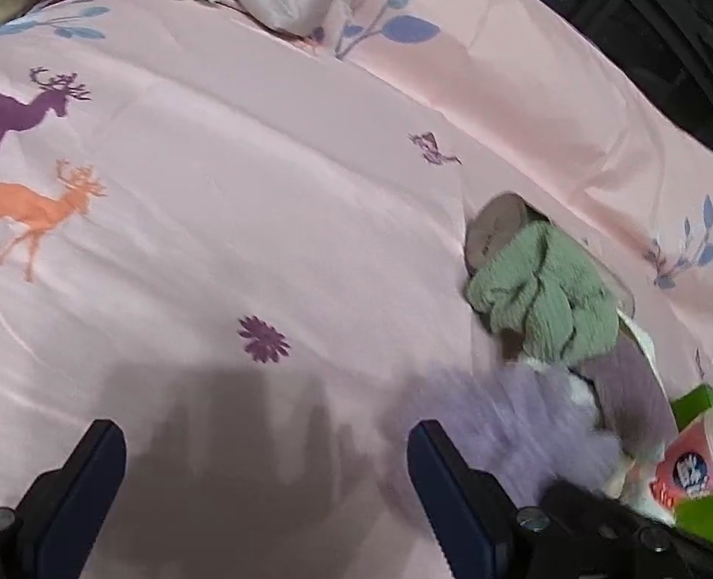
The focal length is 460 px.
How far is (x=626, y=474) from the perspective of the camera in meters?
0.26

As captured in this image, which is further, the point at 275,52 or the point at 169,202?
the point at 275,52

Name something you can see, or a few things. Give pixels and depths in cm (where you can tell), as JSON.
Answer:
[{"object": "pink-and-white package", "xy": [712, 454]}, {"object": "pink bedsheet", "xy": [196, 192], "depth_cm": 22.8}, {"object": "green knitted cloth", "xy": [540, 289], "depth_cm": 25.9}]

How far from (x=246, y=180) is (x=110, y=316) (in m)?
0.12

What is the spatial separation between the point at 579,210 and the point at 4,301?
67.2cm

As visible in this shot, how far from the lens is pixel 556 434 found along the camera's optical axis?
17.1 cm

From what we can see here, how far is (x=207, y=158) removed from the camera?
0.25 meters

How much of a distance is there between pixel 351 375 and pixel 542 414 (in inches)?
3.57

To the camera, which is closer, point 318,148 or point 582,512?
point 582,512

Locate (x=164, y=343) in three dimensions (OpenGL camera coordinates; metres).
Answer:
(-0.077, -0.022, -0.172)

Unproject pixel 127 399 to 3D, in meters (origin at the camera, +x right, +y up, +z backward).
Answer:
(-0.084, -0.041, -0.150)

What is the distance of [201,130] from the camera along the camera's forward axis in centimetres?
25.9

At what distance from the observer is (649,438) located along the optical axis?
0.784ft

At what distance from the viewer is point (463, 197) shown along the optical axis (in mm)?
391

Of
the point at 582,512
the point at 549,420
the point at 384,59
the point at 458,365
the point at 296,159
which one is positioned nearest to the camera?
the point at 582,512

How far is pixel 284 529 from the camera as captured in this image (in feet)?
0.51

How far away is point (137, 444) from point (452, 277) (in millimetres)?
228

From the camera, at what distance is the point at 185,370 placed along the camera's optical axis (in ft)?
0.56
